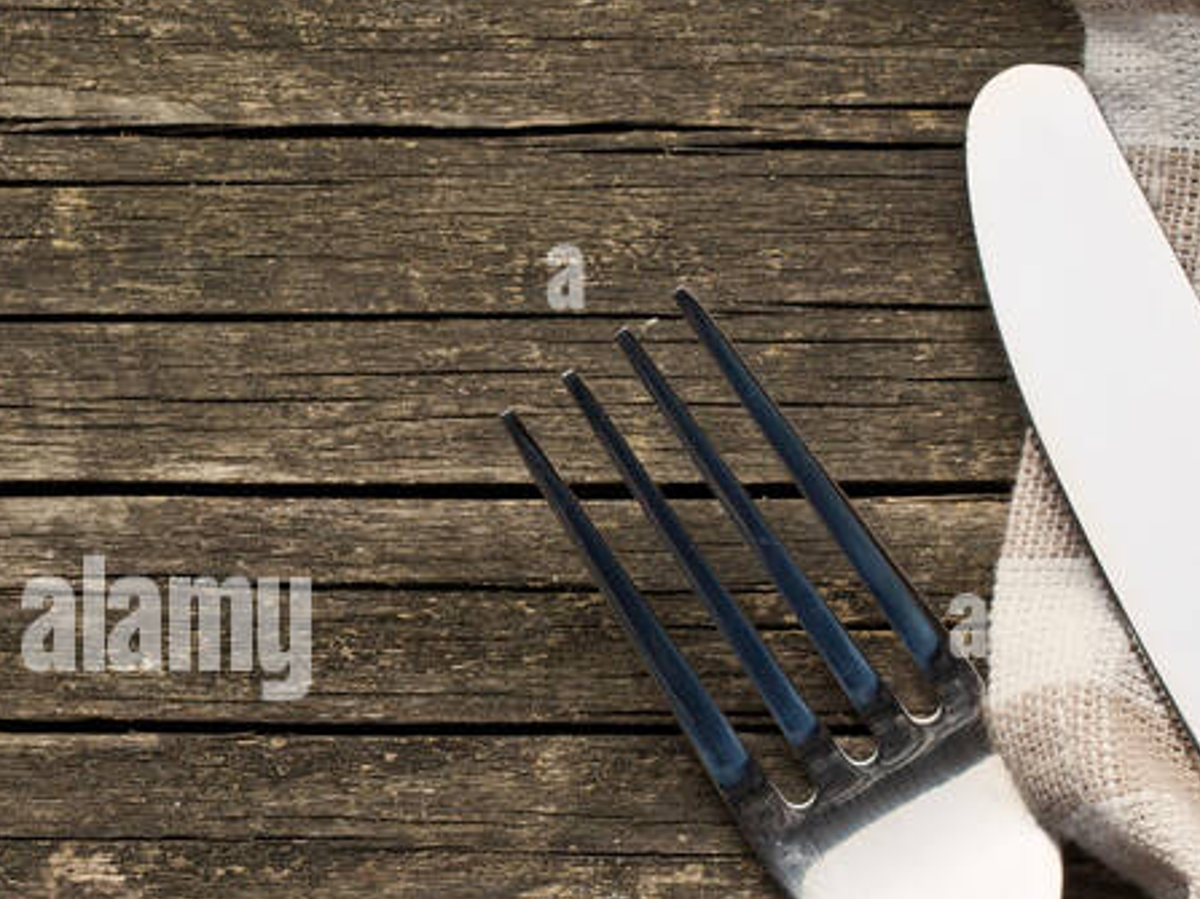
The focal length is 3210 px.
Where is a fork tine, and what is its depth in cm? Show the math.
Pixel: (828, 503)
Edge pixels: (680, 293), (943, 666)
Span in pixels = √((943 - 680)² + (666 - 293)²) = 456 px
Actual span ≈ 4.3 cm
Distance = focal length · actual span / span in pixels = 3210 · 4.3 / 456 = 30.3 cm
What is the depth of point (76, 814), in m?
0.315
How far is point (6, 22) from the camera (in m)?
0.322
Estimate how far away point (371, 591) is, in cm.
31.6
